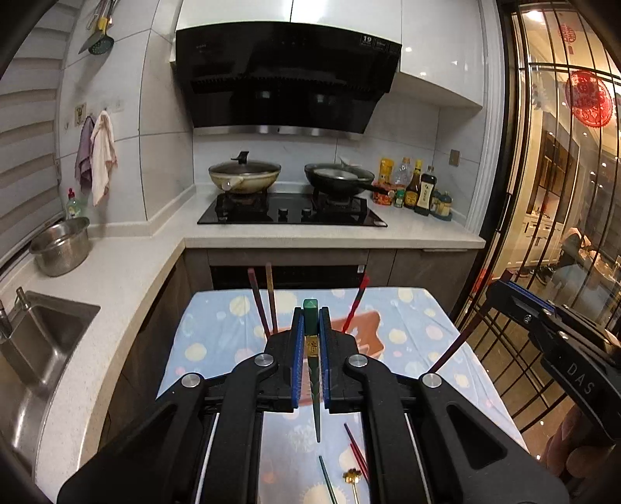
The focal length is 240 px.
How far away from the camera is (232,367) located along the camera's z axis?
0.400 m

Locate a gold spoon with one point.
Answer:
(352, 477)

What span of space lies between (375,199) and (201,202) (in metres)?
0.907

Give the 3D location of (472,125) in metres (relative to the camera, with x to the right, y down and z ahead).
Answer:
(0.860, -0.671, 0.925)

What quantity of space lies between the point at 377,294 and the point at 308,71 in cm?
86.0

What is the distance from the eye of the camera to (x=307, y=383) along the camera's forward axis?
0.993ft

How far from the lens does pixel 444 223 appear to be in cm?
109.7

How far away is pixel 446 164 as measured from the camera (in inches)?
47.24

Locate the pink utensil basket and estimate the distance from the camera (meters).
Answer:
[369, 330], 0.386 meters

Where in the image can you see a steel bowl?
(62, 248)

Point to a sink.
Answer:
(35, 349)

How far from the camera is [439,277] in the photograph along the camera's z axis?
1.025 meters

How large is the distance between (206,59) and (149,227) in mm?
681

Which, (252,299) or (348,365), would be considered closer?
(348,365)

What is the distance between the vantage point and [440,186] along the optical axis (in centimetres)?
127.7

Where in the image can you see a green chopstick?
(315, 392)

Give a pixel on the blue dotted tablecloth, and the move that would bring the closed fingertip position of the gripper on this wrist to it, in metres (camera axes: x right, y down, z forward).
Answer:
(217, 333), offset (-0.202, 0.143, 0.341)

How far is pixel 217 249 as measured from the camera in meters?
0.784

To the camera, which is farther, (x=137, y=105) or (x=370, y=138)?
(x=370, y=138)

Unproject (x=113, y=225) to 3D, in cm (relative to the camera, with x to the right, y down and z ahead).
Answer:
(-72.9, -9.8, 65.8)

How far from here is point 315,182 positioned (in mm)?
1012

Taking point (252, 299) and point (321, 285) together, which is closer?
point (252, 299)

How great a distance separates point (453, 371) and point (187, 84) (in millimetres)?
1337
